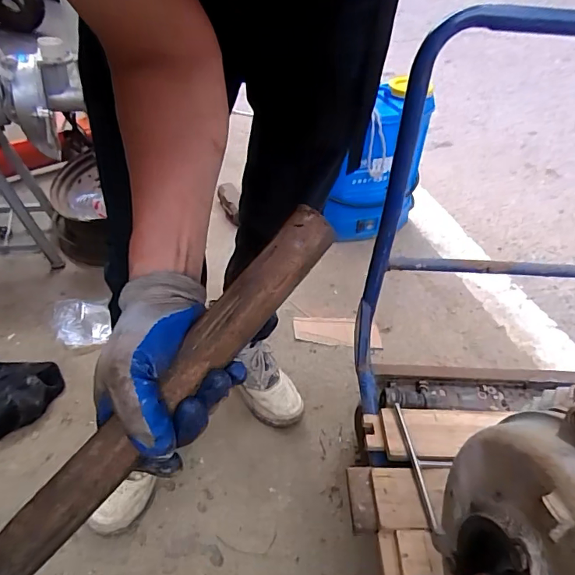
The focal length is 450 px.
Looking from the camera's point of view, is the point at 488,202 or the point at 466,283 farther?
the point at 488,202

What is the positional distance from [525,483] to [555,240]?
1.360 metres

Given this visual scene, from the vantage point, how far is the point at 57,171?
1203 mm

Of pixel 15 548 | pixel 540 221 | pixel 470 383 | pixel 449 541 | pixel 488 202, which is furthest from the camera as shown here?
pixel 488 202

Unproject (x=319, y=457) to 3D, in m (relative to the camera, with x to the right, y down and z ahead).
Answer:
(0.068, 0.357, 0.937)

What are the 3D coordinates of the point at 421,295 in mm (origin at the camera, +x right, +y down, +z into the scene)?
(404, 25, 1343)

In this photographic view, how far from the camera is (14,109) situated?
91.7cm

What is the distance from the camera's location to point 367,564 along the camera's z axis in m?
0.766

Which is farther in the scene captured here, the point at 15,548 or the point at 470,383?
the point at 470,383

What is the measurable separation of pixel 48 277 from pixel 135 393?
1.046m

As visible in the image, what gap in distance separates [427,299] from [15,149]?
1163 millimetres

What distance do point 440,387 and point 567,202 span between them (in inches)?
50.57

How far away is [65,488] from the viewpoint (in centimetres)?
29.3

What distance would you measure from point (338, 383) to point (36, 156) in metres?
0.956

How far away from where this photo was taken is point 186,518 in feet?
2.664

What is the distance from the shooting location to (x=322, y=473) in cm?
91.1

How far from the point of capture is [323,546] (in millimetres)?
796

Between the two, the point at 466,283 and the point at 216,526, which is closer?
the point at 216,526

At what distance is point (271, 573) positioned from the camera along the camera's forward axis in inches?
29.88

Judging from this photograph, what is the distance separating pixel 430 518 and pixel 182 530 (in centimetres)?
45.7

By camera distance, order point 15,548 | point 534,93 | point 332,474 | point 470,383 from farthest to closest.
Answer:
point 534,93, point 332,474, point 470,383, point 15,548

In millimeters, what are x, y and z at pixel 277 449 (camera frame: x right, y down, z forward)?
(-21, 343, 946)

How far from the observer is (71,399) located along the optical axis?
3.219 ft
